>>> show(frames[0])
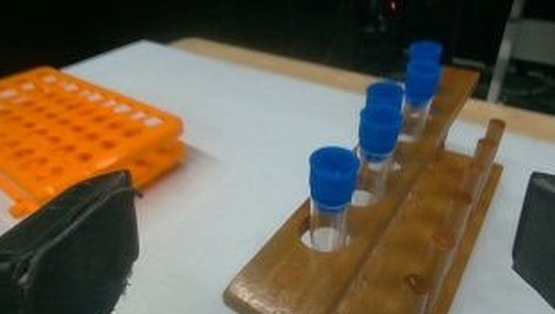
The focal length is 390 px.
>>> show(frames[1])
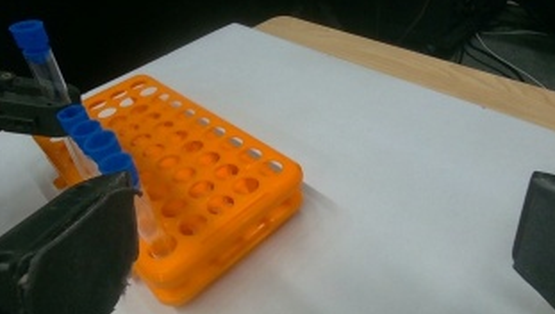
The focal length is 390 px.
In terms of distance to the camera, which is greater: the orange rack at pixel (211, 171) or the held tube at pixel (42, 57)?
the orange rack
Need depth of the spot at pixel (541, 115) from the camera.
38.2 centimetres
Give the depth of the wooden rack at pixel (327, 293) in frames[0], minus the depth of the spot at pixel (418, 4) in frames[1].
-128.3 centimetres
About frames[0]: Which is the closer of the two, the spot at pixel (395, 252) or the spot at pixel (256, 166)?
the spot at pixel (395, 252)
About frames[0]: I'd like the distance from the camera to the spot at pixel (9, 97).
38.8 centimetres
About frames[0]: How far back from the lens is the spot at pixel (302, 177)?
32.6 centimetres
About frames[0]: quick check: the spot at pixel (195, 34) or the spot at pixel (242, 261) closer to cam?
the spot at pixel (242, 261)
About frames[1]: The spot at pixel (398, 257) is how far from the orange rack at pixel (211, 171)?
14.4 centimetres
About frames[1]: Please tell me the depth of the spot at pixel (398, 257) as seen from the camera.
26.1 centimetres
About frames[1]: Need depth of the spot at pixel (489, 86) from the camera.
43.0 centimetres
